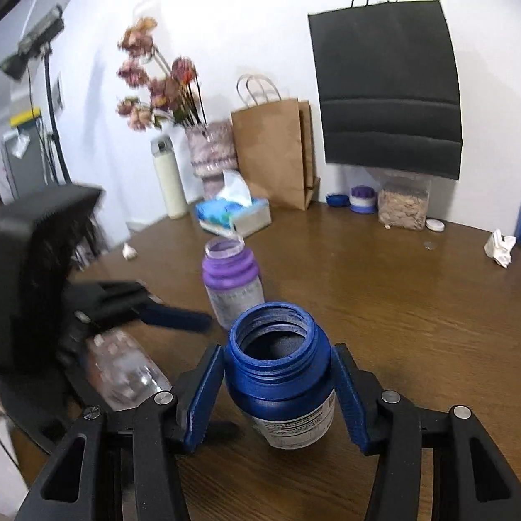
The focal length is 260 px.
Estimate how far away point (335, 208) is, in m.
0.56
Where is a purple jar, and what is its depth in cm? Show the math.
Location: (231, 270)
Opposite edges: (205, 289), (259, 269)
Apparent size = sqrt((259 - 205)^2 + (289 - 269)^2) = 58 px
True size ≈ 5.8 cm
Depth = focal length * true size / apparent size = 260 * 5.8 / 58 = 26.0 cm
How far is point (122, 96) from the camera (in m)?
0.72
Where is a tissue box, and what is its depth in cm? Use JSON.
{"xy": [224, 217], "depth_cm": 46.2}
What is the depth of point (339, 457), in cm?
16.1
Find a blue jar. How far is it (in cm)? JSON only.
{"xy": [277, 351], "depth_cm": 13.9}
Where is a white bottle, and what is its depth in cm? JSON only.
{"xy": [161, 147], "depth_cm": 54.5}
